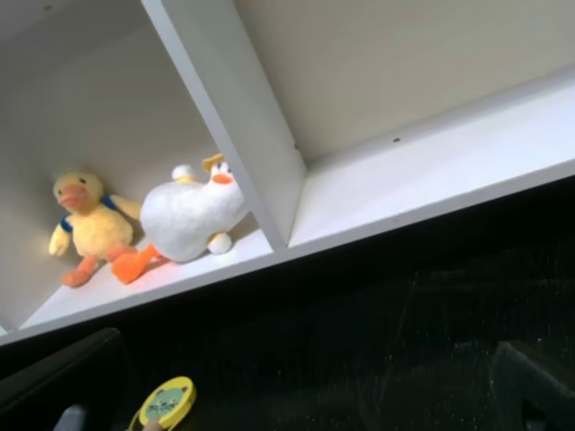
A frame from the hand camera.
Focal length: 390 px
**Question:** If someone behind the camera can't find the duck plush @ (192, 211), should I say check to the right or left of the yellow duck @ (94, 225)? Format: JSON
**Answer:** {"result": "right"}

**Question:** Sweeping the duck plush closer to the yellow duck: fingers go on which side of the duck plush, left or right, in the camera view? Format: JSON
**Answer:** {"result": "right"}

